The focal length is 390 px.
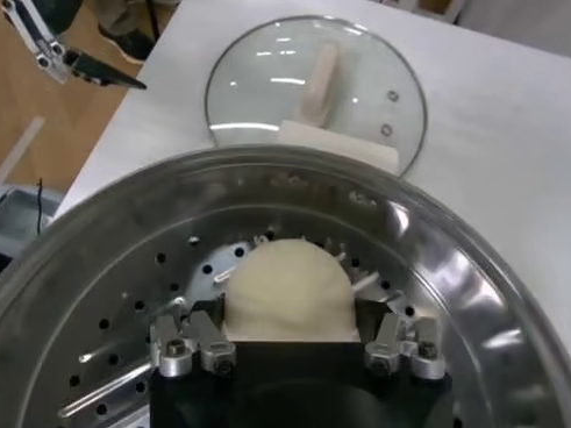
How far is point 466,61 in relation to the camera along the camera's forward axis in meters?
0.538

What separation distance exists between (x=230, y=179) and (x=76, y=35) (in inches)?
63.88

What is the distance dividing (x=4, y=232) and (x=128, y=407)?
97.4 cm

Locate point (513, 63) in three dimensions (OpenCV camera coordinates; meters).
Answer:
(0.314, -0.207, 0.542)

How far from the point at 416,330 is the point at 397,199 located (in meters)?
0.076

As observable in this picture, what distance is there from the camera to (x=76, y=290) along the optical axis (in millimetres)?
236

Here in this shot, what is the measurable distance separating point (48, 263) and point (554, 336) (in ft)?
0.816

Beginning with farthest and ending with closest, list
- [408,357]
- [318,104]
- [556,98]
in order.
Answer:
1. [556,98]
2. [318,104]
3. [408,357]

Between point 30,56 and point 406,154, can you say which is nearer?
point 406,154

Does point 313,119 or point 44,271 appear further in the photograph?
point 313,119

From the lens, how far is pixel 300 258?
0.233 metres

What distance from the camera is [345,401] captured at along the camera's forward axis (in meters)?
0.129

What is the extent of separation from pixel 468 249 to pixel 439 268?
40 millimetres

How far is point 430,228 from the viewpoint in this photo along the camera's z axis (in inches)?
8.47

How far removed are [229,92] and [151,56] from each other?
12.3 cm

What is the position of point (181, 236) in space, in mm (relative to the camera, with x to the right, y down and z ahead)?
(-72, 16, 264)

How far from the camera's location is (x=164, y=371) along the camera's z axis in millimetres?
136

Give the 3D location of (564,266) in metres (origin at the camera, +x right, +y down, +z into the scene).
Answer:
(0.308, 0.058, 0.434)

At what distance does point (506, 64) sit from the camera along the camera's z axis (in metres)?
0.541

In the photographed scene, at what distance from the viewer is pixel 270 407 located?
0.401 feet

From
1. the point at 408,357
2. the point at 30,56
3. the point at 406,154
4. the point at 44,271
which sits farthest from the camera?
the point at 30,56

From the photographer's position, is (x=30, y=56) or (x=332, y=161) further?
(x=30, y=56)

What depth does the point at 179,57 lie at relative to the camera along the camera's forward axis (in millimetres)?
514
